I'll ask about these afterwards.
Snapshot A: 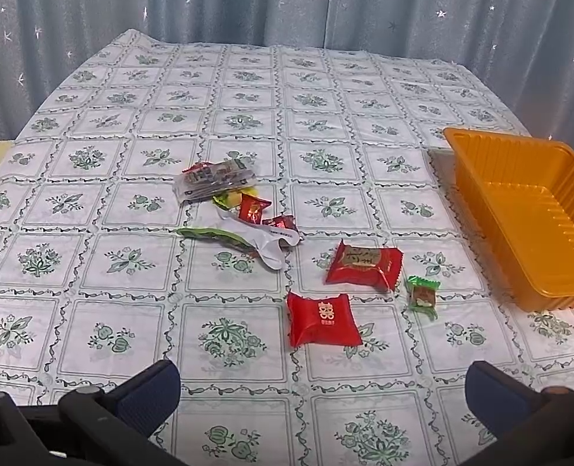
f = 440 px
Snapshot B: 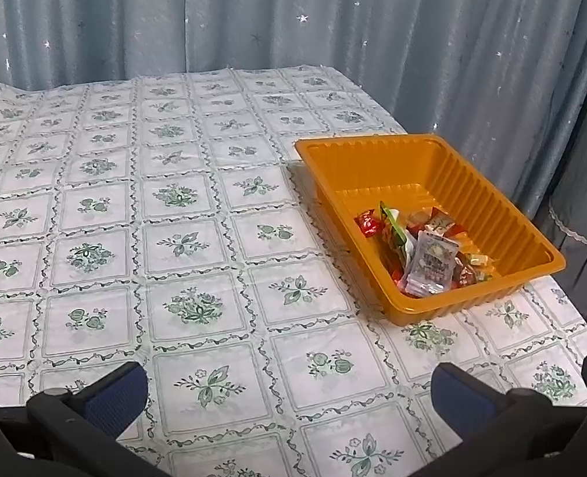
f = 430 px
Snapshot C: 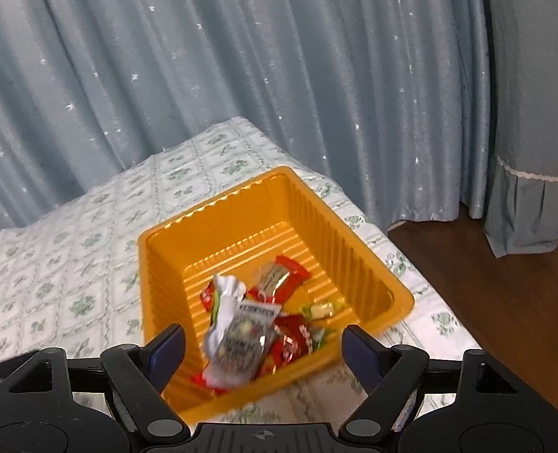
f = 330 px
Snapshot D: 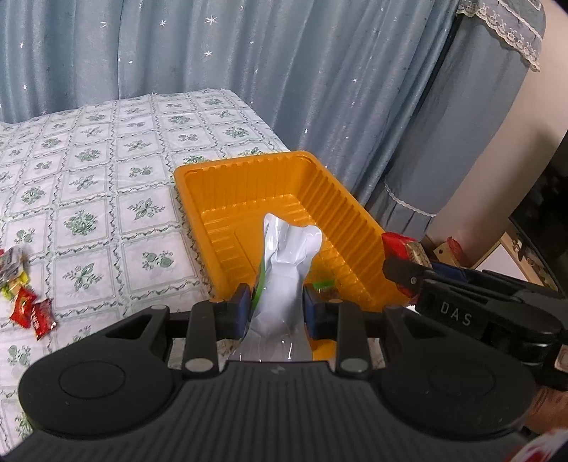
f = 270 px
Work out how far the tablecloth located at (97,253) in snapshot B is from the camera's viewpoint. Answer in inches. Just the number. 16.8
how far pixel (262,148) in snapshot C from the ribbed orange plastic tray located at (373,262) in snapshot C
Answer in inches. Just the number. 16.4
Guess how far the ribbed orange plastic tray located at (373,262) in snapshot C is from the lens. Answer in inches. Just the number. 10.7
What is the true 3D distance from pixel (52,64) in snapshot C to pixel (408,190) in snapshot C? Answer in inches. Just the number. 50.7
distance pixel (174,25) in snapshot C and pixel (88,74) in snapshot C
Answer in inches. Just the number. 9.2
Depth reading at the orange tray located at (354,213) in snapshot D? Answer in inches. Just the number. 13.4
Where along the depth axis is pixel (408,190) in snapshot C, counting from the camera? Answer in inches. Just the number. 51.6
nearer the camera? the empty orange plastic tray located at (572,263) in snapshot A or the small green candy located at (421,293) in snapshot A small green candy
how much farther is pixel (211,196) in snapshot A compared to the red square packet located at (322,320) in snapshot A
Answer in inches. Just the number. 5.6
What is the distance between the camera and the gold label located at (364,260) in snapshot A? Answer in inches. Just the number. 14.9
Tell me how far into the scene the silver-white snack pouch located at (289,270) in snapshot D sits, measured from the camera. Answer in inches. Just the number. 5.9
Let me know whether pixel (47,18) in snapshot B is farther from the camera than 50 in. no
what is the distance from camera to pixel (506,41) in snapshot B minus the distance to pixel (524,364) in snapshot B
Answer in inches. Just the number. 29.5
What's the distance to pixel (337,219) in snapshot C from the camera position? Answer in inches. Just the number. 12.8
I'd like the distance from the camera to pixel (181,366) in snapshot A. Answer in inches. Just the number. 12.7
